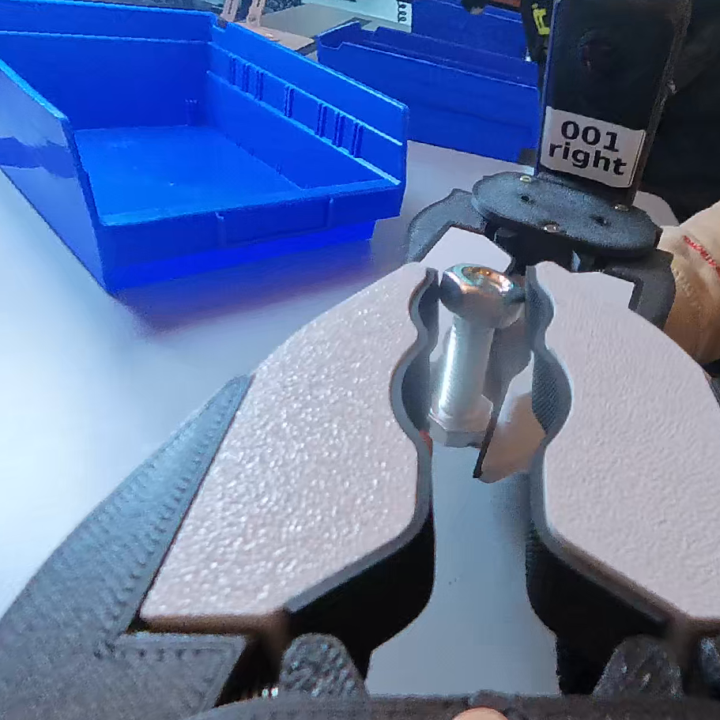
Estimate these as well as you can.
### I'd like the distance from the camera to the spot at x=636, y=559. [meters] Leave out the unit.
0.066

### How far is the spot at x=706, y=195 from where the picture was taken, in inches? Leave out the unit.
40.3

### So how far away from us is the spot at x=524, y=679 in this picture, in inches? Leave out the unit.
8.8

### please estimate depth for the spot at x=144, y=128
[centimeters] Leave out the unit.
61.4

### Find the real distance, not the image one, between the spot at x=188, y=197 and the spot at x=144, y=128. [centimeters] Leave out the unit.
15.3

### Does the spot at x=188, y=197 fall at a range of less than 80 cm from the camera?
Yes.

